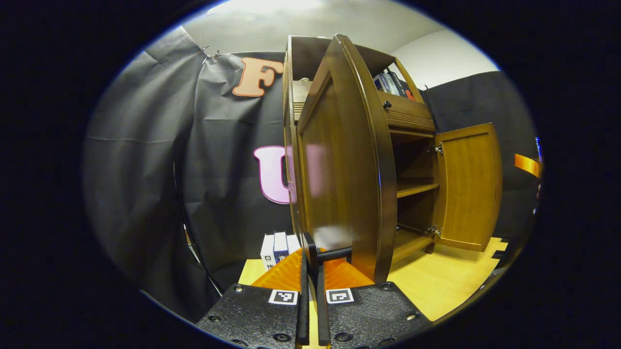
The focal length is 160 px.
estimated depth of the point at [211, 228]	44.1 cm
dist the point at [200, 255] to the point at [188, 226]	13.5 cm
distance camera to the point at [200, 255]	38.1 cm
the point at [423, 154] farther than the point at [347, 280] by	43.8 cm
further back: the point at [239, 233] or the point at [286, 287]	The point at [239, 233]
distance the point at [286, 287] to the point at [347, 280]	3.8 cm
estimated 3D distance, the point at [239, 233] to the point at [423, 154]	84.5 cm
